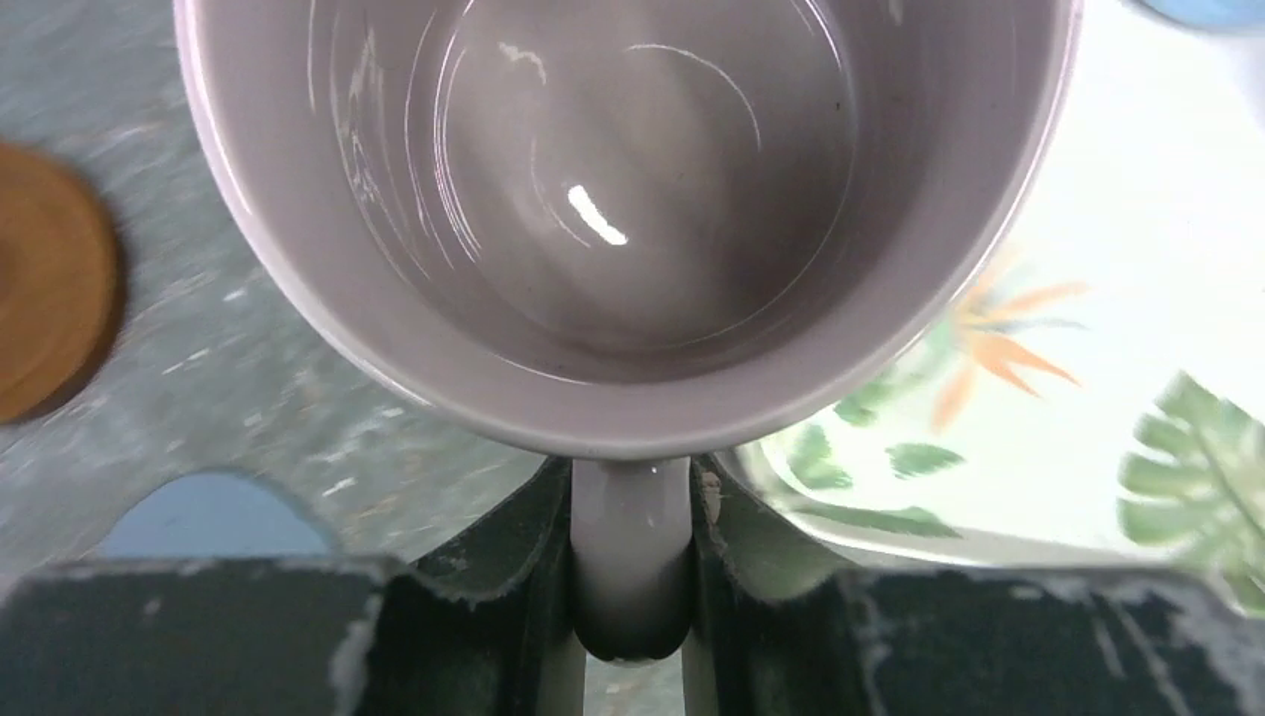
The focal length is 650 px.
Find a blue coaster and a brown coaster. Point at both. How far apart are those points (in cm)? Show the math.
Blue coaster: at (212, 515), depth ~ 23.7 cm
Brown coaster: at (58, 249), depth ~ 23.7 cm
Gap in the image plane ~ 11.4 cm
Depth gap = 23.7 - 23.7 = 0.0 cm
Total distance = sqrt(gap in the image plane**2 + depth gap**2) = sqrt(11.4**2 + 0.0**2) = 11.4 cm
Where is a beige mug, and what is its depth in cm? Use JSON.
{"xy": [616, 215], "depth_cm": 13.3}
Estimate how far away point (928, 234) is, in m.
0.085
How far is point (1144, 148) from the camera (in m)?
0.243
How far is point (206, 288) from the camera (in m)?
0.245
